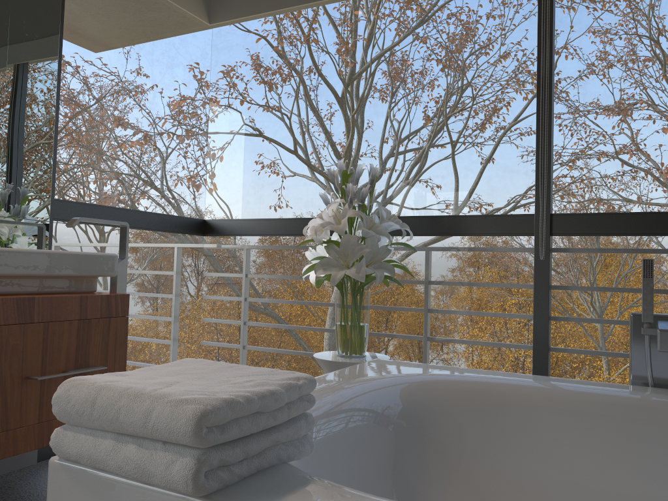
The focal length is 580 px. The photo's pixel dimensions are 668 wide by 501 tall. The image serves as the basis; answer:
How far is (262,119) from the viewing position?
18.7 ft

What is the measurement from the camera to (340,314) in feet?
7.41

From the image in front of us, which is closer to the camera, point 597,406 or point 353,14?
point 597,406

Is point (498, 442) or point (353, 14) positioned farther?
point (353, 14)

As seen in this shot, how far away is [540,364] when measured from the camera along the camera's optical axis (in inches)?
93.6

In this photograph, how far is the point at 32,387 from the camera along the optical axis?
71.0 inches

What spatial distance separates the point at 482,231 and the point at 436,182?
7.00 feet

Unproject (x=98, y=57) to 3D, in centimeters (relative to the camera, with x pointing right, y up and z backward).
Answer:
(-202, 160, -494)

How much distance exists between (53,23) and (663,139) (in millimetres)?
3689

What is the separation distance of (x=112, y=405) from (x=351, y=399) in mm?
812

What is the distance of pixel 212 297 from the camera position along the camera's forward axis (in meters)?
8.09

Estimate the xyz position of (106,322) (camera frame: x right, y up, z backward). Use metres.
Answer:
(-0.81, -0.28, -2.05)

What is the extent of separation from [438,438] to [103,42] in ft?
26.6

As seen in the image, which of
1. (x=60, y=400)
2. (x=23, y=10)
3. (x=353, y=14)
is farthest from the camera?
(x=353, y=14)

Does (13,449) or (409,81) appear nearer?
(13,449)

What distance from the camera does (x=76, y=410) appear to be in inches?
34.6

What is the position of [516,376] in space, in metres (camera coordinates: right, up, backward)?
(0.57, -0.41, -1.80)

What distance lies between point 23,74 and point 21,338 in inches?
43.6

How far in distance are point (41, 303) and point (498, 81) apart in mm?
12531

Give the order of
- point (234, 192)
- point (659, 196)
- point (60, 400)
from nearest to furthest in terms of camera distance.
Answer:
1. point (60, 400)
2. point (659, 196)
3. point (234, 192)

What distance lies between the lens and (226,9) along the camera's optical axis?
126 inches

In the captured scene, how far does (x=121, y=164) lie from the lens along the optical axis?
16.9ft

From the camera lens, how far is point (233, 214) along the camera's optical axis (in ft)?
19.0
